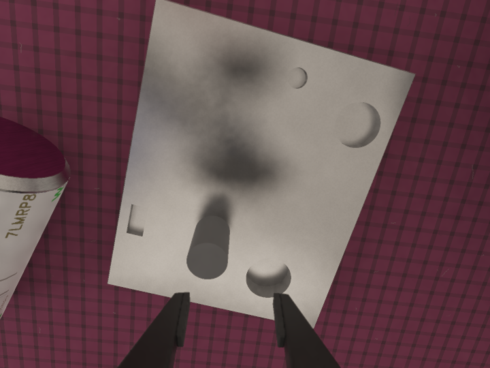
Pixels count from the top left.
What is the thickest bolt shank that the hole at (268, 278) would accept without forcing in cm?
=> 2.7
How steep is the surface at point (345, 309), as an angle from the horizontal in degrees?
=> 0
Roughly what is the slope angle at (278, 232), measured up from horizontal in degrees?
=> 0
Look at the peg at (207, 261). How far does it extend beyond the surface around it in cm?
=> 3.2
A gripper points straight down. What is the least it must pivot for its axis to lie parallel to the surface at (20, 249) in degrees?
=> 17
